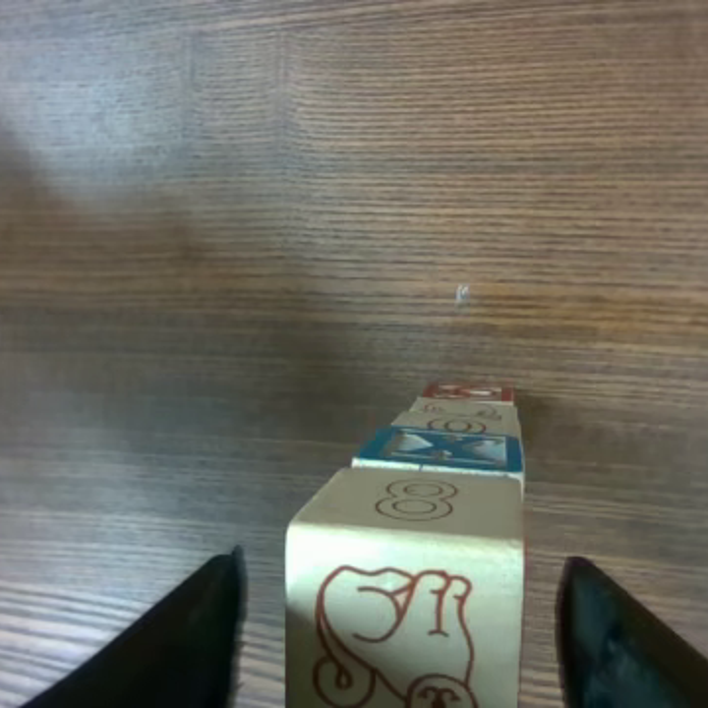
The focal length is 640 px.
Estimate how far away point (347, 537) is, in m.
0.080
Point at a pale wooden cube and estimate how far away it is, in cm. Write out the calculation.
Pixel: (404, 547)
Endpoints: (288, 588), (522, 588)
Size in pixels = 522 - 288 = 234 px
Actual size ≈ 2.9 cm
Depth = focal length · actual size / size in pixels = 640 · 2.9 / 234 = 7.9 cm
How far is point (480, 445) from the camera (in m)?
0.129
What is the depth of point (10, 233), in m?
0.252
